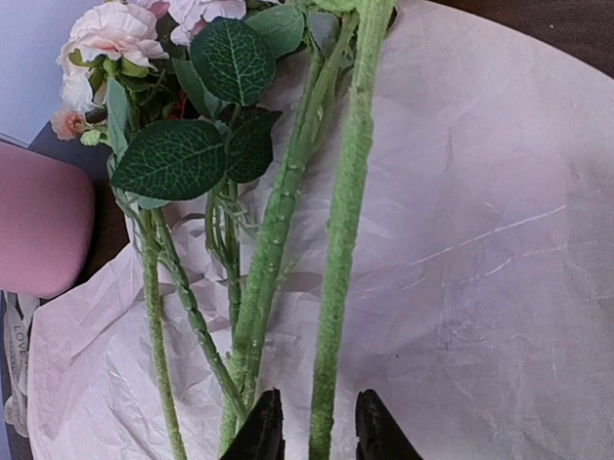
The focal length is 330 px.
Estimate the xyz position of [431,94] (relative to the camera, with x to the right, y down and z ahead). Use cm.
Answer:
(5.2, -5.6, 12.3)

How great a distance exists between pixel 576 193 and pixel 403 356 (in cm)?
8.3

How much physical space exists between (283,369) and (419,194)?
0.084 metres

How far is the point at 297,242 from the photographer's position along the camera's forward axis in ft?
0.429

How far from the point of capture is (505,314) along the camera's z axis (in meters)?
0.092

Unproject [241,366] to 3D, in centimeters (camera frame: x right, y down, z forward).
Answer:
(-2.5, 5.1, 11.5)

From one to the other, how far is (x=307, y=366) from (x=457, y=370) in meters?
0.054

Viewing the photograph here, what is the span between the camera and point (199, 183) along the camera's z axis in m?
0.108

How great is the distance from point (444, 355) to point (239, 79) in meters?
0.128

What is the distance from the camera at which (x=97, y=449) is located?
13.6 cm

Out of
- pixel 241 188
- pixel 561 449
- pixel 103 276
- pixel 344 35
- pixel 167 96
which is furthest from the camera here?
pixel 103 276

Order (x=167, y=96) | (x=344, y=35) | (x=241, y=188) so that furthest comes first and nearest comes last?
(x=167, y=96), (x=241, y=188), (x=344, y=35)

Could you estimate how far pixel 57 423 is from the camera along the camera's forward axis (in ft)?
0.507

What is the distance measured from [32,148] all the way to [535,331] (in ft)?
2.450

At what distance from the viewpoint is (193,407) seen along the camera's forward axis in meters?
0.133

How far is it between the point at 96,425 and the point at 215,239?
5.19 inches

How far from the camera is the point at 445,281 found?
104 millimetres

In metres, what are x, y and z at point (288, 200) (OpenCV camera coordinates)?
(-0.007, -0.011, 0.121)

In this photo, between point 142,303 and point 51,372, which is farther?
point 51,372

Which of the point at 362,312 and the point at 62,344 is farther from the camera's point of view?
the point at 62,344

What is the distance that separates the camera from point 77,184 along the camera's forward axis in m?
0.221

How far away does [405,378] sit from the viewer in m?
0.101

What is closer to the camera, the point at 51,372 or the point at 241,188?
the point at 241,188
